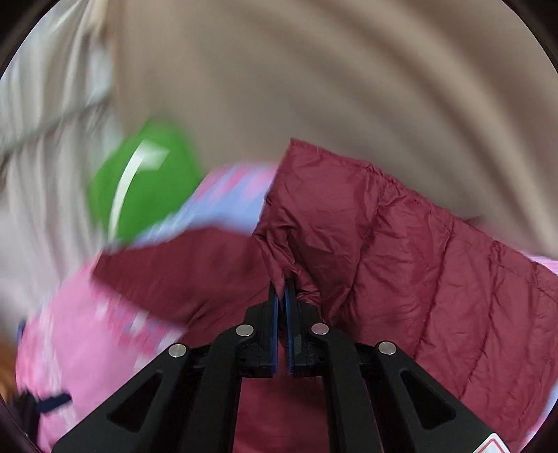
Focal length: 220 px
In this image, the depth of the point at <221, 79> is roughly 30.0 centimeters.
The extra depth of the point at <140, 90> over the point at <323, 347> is 33.2 centimeters.
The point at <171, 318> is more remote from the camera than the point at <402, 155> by 5.2 centimeters.
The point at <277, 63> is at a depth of 23.1 centimeters.
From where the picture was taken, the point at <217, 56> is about 26.5 centimeters away.
